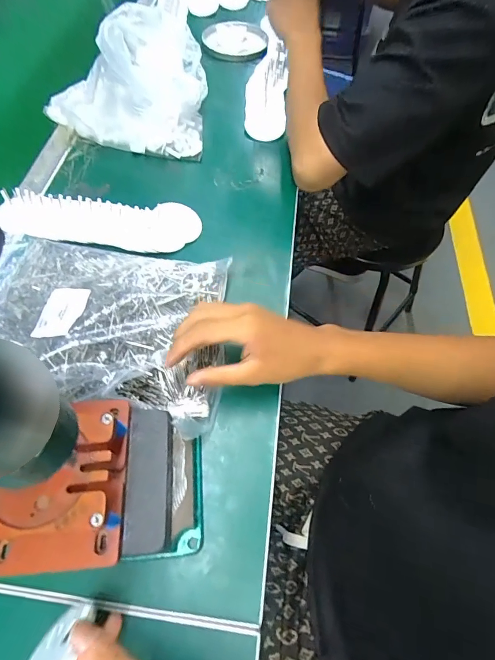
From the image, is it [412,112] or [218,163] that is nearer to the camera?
[412,112]

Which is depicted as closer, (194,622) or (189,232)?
(194,622)

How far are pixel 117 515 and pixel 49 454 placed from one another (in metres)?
0.110

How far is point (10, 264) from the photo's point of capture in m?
0.426

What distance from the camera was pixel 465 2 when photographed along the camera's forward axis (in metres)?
0.360

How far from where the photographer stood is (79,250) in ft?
1.425

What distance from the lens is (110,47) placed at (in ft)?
1.576

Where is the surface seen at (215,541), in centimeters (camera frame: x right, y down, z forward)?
(-2.7, 17.7, 30.4)

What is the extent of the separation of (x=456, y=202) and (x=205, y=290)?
59.0 cm

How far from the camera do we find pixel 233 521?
1.024 ft

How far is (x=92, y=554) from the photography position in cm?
23.8

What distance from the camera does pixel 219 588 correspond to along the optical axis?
289 mm

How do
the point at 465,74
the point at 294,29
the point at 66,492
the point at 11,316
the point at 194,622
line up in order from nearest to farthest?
the point at 66,492 → the point at 194,622 → the point at 11,316 → the point at 465,74 → the point at 294,29

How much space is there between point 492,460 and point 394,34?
44.6 cm

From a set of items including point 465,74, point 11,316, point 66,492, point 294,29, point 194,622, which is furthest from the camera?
point 294,29

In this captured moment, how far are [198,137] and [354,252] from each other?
424 mm

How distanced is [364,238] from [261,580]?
68.7cm

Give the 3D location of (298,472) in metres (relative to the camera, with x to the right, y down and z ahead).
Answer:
(0.069, 0.192, 0.491)

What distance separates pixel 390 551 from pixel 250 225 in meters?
0.431

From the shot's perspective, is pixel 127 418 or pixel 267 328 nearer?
pixel 127 418

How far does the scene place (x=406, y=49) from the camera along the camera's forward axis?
1.311 ft

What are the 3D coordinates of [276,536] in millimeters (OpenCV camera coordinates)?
(41, 285, 503)

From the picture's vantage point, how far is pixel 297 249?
2.530 feet
